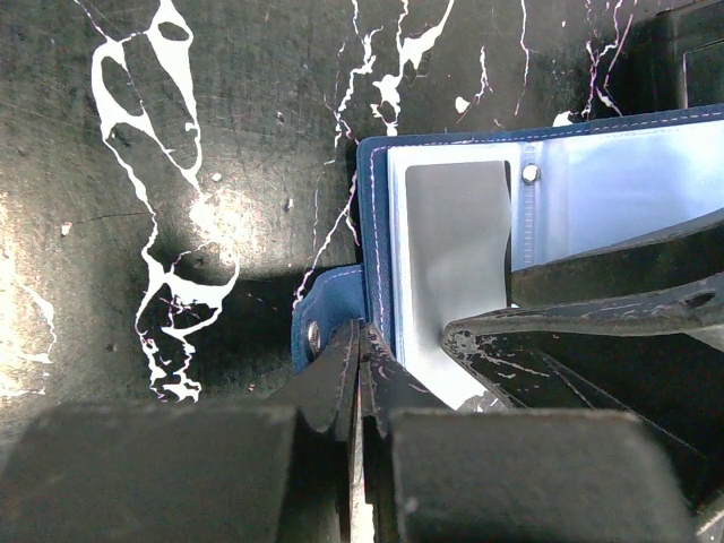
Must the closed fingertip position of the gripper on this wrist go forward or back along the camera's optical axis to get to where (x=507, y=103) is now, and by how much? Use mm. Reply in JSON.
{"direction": "forward", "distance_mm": 21}

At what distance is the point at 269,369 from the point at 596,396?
94 mm

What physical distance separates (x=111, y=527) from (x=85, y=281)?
10.2 centimetres

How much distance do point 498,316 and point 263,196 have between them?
7.9 centimetres

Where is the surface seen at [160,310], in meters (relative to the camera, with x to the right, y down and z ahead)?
(-0.057, 0.010, 0.122)

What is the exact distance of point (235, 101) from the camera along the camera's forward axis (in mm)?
123

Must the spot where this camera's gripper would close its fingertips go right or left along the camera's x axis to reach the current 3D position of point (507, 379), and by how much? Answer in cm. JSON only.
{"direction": "right", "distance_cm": 4.6}

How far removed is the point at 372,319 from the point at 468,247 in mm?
45

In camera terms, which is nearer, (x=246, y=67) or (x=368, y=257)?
(x=246, y=67)

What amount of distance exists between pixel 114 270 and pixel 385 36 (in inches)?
4.26

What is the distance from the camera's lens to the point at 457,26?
0.154 m

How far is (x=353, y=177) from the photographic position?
14.4 cm

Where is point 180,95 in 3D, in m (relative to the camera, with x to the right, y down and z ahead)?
(-0.049, -0.048, 0.116)

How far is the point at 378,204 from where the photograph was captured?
142 millimetres

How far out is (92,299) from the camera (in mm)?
114

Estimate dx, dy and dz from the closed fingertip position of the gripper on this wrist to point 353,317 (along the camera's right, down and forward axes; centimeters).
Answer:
(-0.1, -0.5, 0.1)

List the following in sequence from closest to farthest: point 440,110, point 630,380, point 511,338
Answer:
point 630,380 → point 511,338 → point 440,110

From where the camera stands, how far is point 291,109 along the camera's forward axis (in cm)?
13.1

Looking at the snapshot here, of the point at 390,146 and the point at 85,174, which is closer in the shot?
the point at 85,174

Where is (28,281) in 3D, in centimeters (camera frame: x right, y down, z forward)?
(-8.2, 0.1, 10.7)

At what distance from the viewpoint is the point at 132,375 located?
121 millimetres

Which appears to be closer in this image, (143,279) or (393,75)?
(143,279)

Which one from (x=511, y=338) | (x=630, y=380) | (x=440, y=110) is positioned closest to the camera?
(x=630, y=380)

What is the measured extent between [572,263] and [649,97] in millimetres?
86

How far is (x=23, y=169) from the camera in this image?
103mm

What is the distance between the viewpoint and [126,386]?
12.1cm

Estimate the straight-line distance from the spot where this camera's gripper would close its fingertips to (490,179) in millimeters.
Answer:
75
